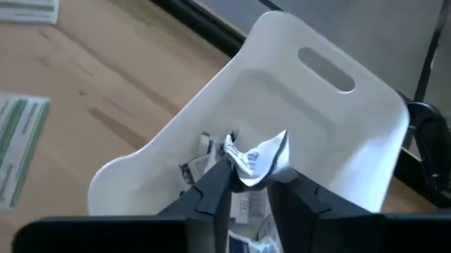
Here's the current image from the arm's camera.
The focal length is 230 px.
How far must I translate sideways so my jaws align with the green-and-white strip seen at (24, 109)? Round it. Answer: 0.18 m to the left.
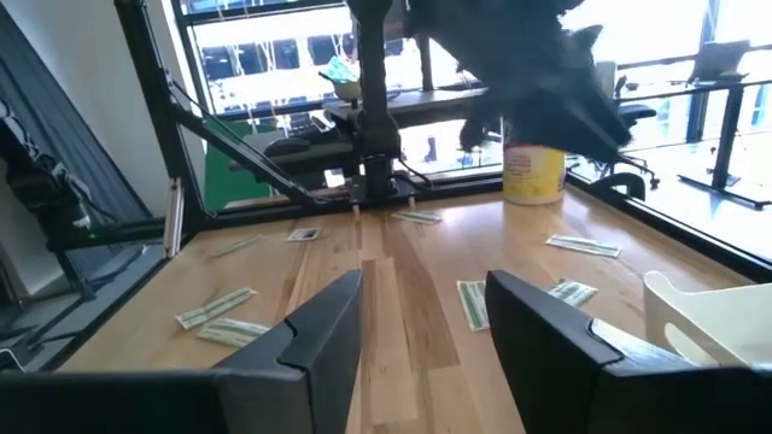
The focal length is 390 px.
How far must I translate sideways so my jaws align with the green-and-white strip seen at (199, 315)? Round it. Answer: 0.24 m to the left.
